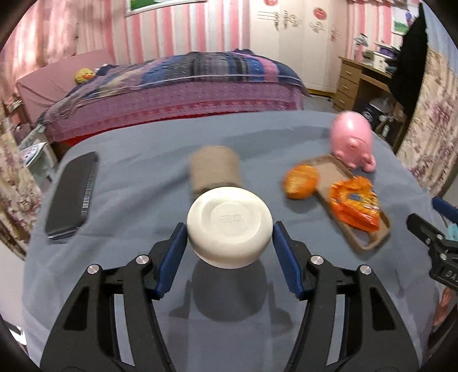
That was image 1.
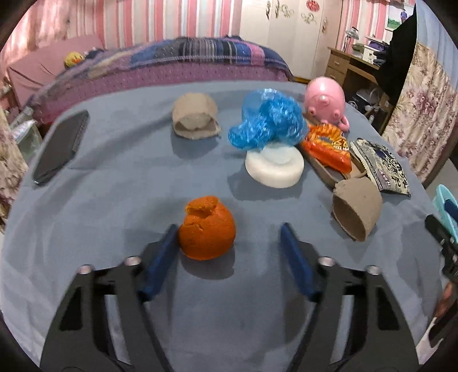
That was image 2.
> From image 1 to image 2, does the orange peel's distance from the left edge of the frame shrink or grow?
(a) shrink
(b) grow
(a)
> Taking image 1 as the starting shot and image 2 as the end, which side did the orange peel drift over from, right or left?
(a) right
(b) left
(a)
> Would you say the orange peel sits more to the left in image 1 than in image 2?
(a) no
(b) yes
(a)
